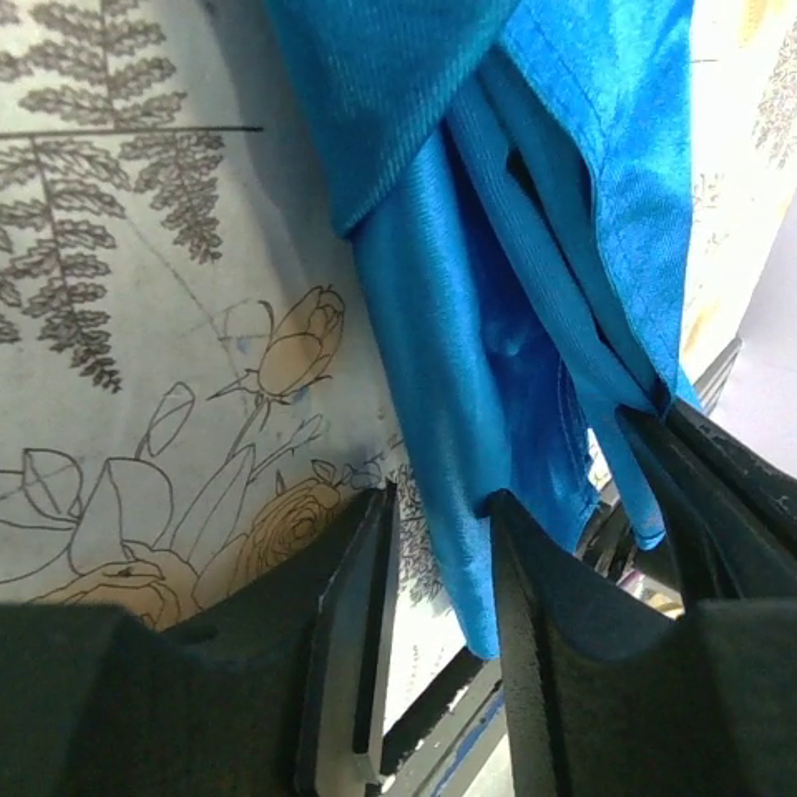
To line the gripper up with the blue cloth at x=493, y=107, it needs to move 0.9cm to the right.
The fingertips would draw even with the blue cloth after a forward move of 1.8cm.
